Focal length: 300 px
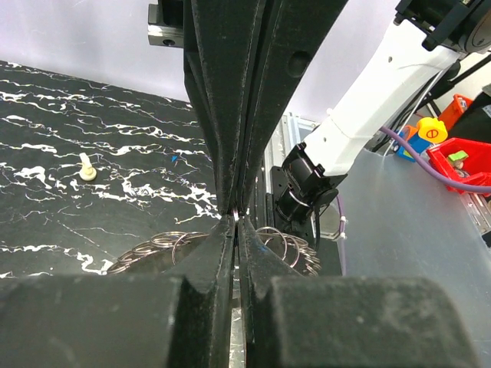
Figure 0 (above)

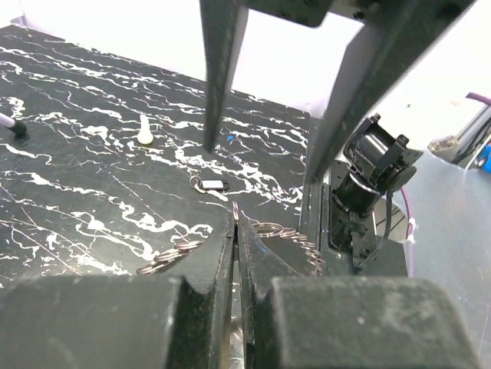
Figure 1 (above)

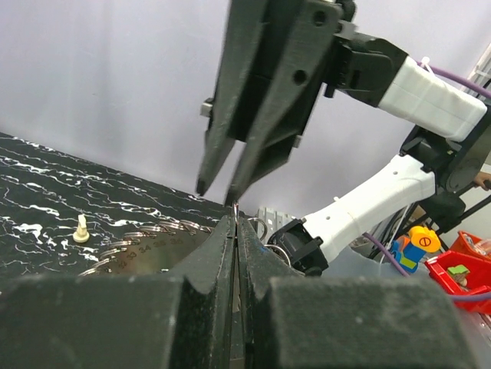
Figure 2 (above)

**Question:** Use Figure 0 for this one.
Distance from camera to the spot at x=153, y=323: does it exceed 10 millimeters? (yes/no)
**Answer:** yes

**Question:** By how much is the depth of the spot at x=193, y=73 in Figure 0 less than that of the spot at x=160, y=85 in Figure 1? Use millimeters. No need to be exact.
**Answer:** 503 millimeters

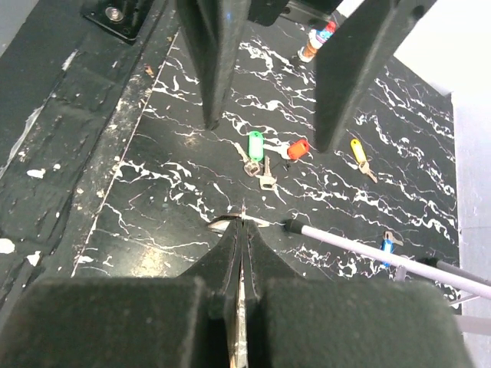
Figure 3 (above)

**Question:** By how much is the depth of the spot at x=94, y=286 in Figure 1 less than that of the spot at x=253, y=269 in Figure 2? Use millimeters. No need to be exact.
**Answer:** 50 millimeters

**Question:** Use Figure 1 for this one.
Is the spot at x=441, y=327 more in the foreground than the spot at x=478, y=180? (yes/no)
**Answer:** yes

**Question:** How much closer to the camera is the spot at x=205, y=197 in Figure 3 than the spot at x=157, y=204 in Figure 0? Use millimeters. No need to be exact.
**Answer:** 90 millimeters

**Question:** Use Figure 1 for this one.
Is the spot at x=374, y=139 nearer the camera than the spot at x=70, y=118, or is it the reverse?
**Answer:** the spot at x=374, y=139

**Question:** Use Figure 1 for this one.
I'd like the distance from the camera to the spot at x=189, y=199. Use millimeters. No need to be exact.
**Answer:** approx. 426 millimeters

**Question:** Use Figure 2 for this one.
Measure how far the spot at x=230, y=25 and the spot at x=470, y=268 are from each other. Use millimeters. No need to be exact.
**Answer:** approx. 859 millimeters

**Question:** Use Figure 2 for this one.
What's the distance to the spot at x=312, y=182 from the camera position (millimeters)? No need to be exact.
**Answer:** approx. 726 millimeters

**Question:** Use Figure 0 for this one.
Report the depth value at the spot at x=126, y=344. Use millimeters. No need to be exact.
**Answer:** approx. 29 millimeters

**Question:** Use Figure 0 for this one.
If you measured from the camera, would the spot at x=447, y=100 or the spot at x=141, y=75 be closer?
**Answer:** the spot at x=141, y=75

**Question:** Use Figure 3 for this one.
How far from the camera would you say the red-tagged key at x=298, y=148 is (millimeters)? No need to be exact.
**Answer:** approx. 485 millimeters

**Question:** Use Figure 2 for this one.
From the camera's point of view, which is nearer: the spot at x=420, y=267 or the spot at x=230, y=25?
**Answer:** the spot at x=230, y=25

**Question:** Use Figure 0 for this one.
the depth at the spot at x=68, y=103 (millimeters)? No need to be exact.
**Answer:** approx. 566 millimeters

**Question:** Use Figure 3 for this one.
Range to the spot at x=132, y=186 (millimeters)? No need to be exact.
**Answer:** approx. 352 millimeters

